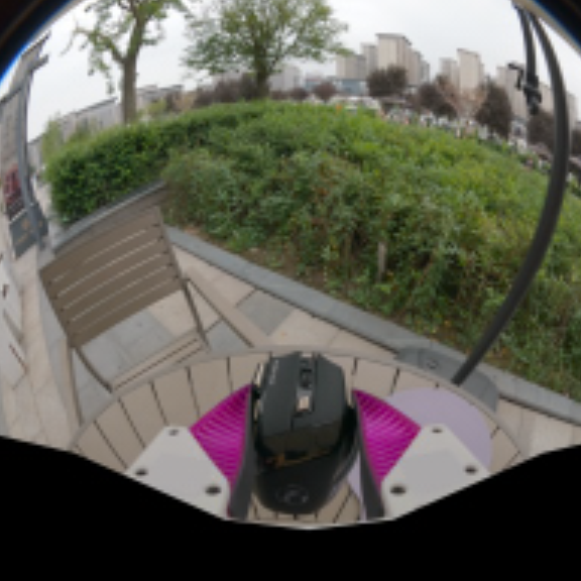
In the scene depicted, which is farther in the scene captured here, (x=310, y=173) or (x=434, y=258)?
(x=310, y=173)

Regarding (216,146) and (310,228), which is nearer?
(310,228)

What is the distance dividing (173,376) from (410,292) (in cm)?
136.0

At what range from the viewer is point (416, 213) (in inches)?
50.46

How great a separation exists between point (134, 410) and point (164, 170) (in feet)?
8.437

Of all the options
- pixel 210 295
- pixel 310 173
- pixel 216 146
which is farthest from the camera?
pixel 216 146

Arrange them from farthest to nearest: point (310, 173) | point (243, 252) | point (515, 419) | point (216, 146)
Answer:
point (216, 146) > point (243, 252) > point (310, 173) > point (515, 419)

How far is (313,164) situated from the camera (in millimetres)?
1647

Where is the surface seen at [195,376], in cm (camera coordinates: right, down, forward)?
(-15.8, 14.1, 40.0)

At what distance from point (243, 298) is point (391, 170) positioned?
4.055 ft

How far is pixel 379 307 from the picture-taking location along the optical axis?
1516 millimetres

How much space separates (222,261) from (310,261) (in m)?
0.661

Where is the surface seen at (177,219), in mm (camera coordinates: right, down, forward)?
(-1187, -731, 2506)

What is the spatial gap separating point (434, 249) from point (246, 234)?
1.403 meters

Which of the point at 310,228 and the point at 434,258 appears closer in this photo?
the point at 434,258

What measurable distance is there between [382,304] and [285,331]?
1.950 feet

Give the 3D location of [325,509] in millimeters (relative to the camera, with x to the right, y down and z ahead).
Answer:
(37, 272, 239)

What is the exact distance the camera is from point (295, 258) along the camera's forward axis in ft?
6.266

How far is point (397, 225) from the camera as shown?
1381mm

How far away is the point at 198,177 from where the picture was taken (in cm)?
205.0

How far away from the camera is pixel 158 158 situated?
257.2cm

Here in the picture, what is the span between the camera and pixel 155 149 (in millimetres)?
2499

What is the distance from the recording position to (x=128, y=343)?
1398 mm
